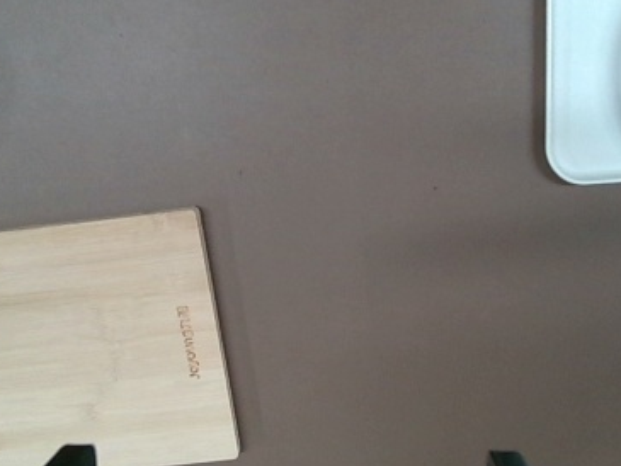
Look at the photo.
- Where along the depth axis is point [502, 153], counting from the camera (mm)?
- 559 mm.
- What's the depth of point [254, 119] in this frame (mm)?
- 557 mm.
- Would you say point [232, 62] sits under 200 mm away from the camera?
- No.
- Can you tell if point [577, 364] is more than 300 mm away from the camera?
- Yes.
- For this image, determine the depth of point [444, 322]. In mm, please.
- 593 mm.
